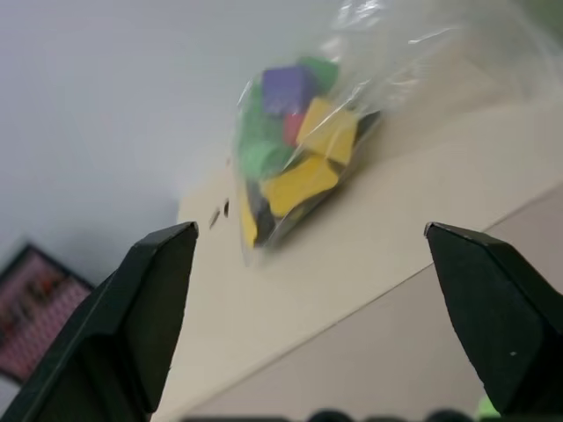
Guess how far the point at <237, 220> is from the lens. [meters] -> 0.418 meters
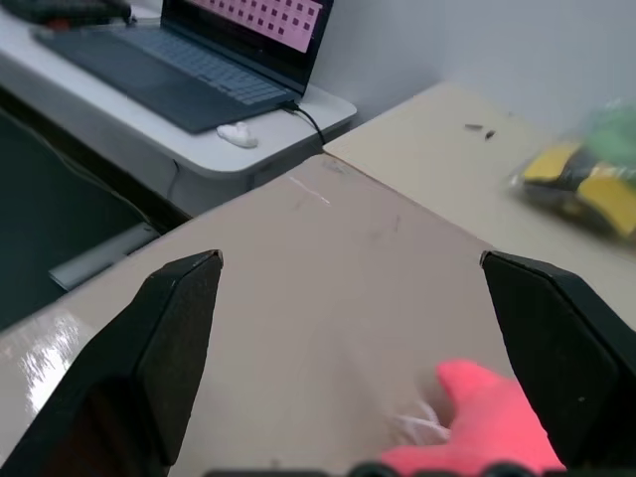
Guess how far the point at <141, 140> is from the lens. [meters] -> 0.411 meters
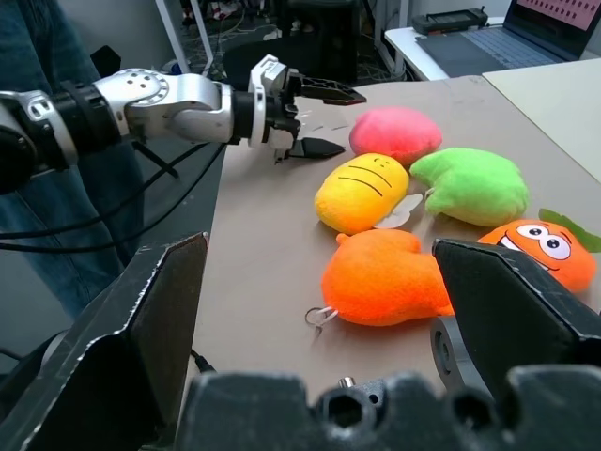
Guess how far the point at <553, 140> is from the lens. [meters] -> 0.432 meters
